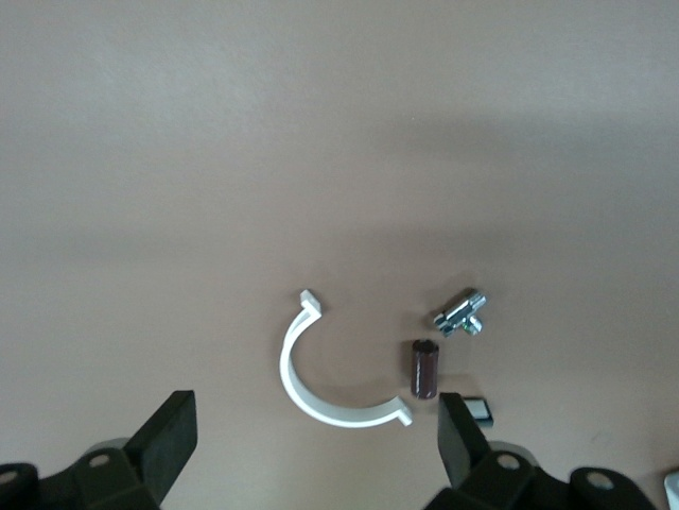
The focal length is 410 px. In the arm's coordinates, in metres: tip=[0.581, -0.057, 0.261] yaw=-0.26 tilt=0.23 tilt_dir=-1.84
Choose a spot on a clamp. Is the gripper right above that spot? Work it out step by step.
Clamp: pixel (309, 402)
Where the gripper would land: (332, 238)
Gap right in the picture ≈ -0.032 m
Gap up in the picture ≈ -0.191 m
Picture right, in the arm's axes = (cos(yaw), sin(yaw)) = (cos(-0.26), sin(-0.26)) = (0.966, -0.257)
Picture up, in the arm's axes = (-sin(yaw), cos(yaw)) = (0.257, 0.966)
Move = gap right × picture right + gap up × picture up = -0.032 × (0.966, -0.257) + (-0.191) × (0.257, 0.966) = (-0.080, -0.176) m
New position = tip + move = (0.581, -0.057) + (-0.080, -0.176) = (0.501, -0.233) m
Length of the move = √((-0.080)² + (-0.176)²) = 0.193 m
Lined up (within 0.02 m)? 0.193 ≥ 0.02, so no
